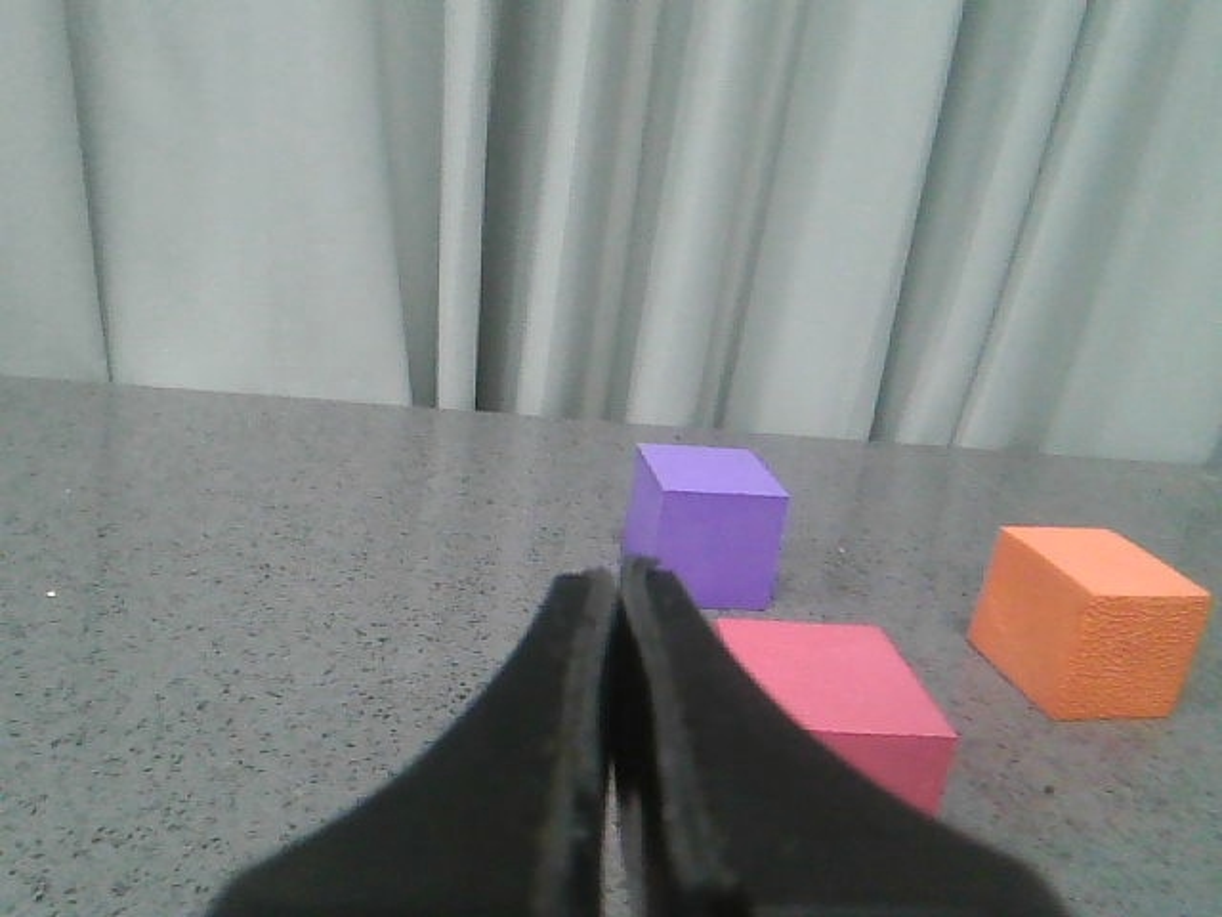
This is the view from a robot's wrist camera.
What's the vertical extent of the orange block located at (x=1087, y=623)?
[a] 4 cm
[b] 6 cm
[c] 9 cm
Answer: b
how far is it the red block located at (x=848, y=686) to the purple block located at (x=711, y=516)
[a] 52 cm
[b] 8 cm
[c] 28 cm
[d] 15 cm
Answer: d
